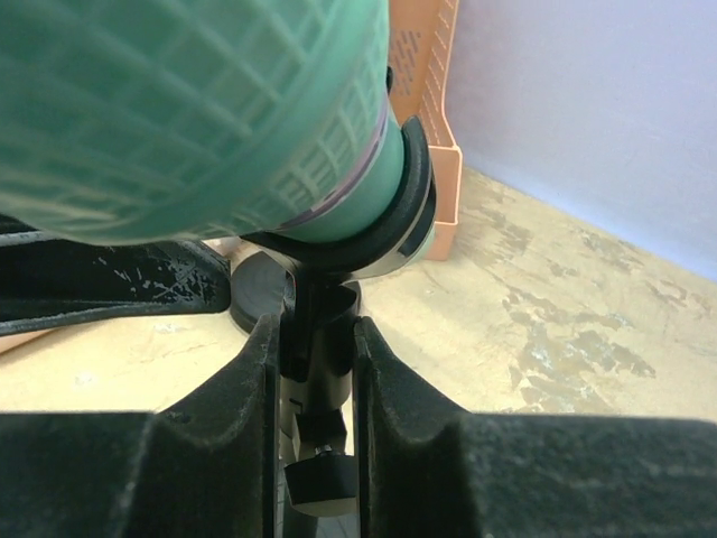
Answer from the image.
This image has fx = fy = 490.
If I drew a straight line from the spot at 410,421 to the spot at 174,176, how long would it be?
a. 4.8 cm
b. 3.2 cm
a

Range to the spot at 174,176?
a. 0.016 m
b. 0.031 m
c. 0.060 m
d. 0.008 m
c

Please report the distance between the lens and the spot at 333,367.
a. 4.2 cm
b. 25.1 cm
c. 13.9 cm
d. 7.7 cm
c

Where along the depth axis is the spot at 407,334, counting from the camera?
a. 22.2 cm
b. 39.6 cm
b

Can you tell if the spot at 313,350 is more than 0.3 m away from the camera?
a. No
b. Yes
a

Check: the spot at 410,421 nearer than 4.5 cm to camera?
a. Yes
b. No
b

